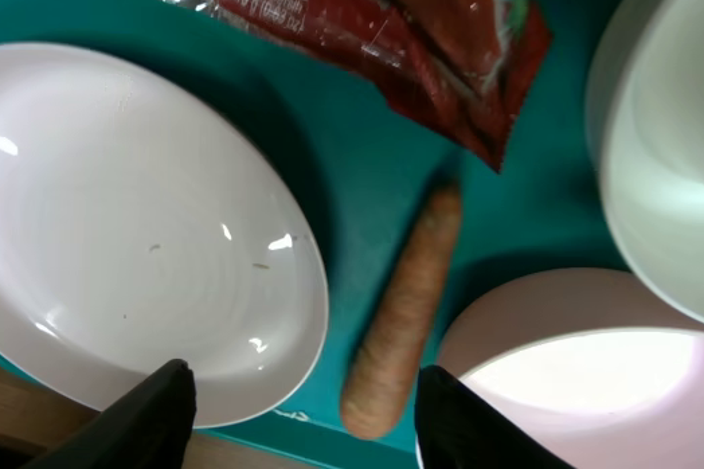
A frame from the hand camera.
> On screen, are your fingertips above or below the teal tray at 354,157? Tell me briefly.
The fingertips appear below the teal tray at 354,157 in the photo.
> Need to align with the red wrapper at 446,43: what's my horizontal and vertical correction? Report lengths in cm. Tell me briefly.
Go 3.7 cm to the right and 6.6 cm up.
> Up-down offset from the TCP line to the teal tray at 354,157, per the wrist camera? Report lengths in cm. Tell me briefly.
It's 2.6 cm up.
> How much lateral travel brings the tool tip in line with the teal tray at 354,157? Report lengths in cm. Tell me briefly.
Should be 1.8 cm to the right.
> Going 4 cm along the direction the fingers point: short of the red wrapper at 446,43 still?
yes
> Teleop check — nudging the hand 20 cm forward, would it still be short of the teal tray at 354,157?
no
